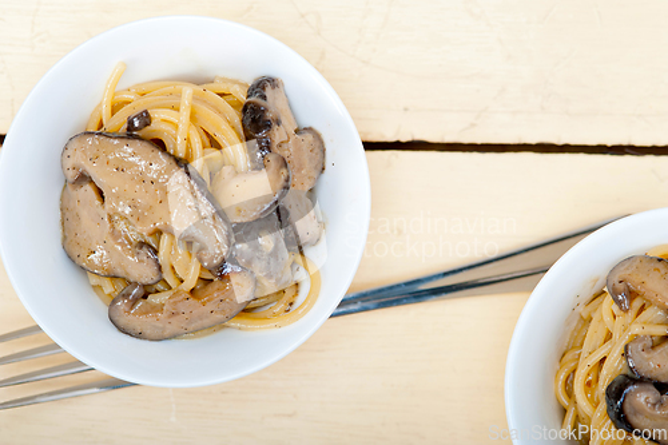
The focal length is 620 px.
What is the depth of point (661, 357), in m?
0.222
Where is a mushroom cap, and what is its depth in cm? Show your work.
Pixel: (150, 191)
Endpoints: (70, 139), (231, 245)
Span in pixels = sqrt((231 - 70)^2 + (245 - 139)^2) = 193 px
Physical span ≈ 6.5 cm
Depth = focal length * physical span / span in pixels = 620 * 6.5 / 193 = 20.9 cm
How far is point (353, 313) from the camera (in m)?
0.265
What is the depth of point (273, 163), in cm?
21.6
